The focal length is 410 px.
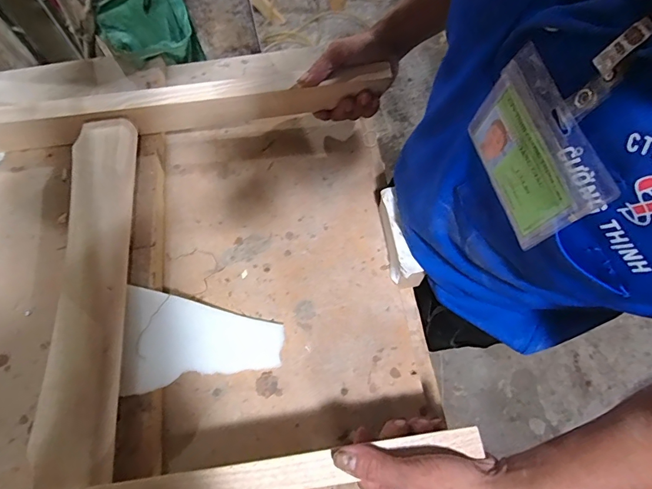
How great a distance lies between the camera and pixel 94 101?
1.848 ft

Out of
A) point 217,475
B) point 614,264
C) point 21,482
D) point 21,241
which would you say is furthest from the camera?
point 21,241

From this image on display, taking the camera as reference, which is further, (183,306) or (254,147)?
(254,147)

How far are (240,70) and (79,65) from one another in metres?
0.254

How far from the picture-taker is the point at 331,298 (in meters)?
0.536

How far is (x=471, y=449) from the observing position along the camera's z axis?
0.370 meters

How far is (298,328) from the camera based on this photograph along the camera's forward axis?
1.704ft

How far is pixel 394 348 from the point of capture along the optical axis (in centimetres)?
50.6

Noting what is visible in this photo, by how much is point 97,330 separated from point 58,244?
0.575 feet

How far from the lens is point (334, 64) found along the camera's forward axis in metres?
0.540

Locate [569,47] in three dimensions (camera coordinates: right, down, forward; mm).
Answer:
(122, -99, 207)

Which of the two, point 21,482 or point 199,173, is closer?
point 21,482

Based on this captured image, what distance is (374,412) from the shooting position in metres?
0.474

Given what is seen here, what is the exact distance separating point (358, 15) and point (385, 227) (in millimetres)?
1735

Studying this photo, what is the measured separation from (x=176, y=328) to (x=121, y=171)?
0.701 feet

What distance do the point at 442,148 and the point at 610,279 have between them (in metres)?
0.176

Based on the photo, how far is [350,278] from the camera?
0.546m

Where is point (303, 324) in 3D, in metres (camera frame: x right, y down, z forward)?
(-0.029, 0.102, 0.522)

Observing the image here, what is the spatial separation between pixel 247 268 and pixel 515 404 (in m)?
1.090

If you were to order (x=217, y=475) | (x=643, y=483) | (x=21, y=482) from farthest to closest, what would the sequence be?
(x=21, y=482) > (x=217, y=475) > (x=643, y=483)

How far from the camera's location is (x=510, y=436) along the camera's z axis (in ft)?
4.045

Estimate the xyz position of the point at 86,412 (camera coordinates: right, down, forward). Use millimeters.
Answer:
(-240, 168, 407)

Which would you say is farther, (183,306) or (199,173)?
(199,173)
